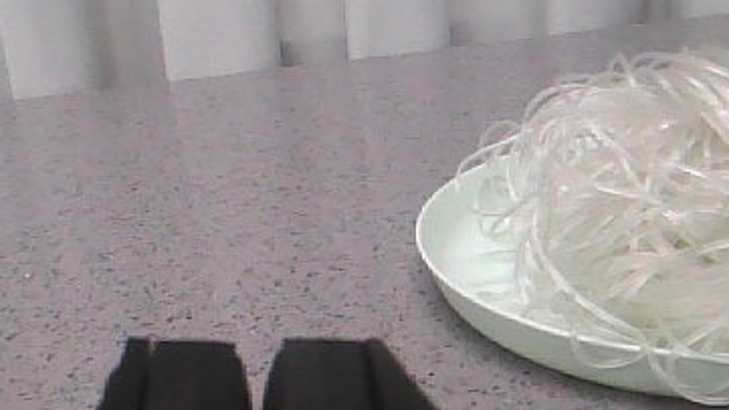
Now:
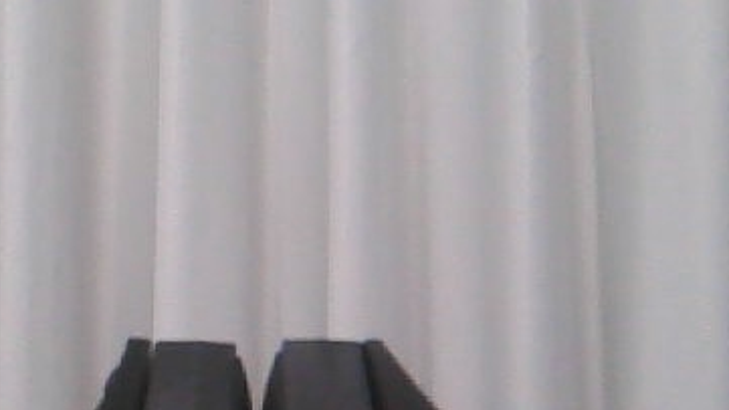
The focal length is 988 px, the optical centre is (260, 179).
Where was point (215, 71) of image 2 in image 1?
out of view
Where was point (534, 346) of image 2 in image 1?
out of view
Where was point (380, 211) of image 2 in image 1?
out of view
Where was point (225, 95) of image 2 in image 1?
out of view
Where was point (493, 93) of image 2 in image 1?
out of view
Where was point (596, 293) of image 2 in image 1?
out of view
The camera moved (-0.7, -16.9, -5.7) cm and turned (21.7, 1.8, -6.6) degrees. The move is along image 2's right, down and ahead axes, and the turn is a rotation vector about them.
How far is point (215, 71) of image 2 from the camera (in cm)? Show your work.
In image 1: out of view, so can't triangulate
Depth ≈ 76.2 cm
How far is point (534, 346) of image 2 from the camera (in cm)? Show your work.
In image 1: out of view, so can't triangulate
Depth ≈ 75.1 cm
